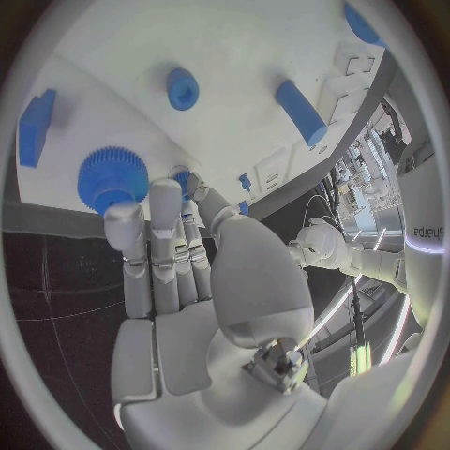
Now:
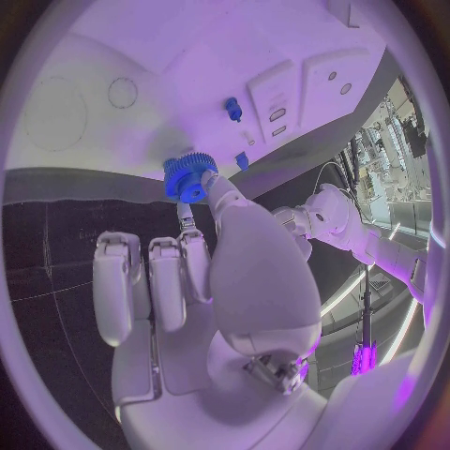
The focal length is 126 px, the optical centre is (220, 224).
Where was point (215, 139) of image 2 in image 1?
[227, 197]
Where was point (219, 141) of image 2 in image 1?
[230, 197]
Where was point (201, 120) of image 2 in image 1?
[221, 188]
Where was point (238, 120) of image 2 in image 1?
[248, 189]
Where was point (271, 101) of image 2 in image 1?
[269, 172]
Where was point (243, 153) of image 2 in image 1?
[244, 201]
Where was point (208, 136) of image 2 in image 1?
[223, 196]
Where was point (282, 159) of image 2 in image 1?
[273, 198]
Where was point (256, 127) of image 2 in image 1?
[256, 186]
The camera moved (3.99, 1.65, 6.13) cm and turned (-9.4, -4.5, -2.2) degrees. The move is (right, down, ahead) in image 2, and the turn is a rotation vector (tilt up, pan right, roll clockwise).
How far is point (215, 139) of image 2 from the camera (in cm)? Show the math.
Same point in image 1: (227, 197)
Lens distortion: too large to triangulate
Depth by eye ≈ 15.5 cm
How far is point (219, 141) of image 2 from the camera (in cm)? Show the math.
Same point in image 1: (230, 197)
Lens distortion: too large to triangulate
Depth by eye ≈ 16.3 cm
